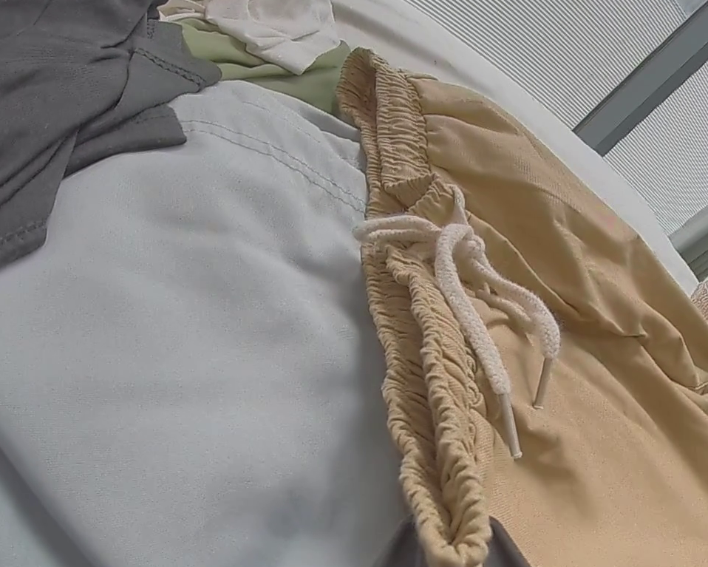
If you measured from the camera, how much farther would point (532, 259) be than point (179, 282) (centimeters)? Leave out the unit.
10.4
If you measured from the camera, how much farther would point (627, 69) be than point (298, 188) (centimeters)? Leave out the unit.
90.6
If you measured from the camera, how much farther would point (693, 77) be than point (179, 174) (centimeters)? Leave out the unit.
80.7
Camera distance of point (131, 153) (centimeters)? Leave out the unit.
10.8
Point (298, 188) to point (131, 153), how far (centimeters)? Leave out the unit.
6.1
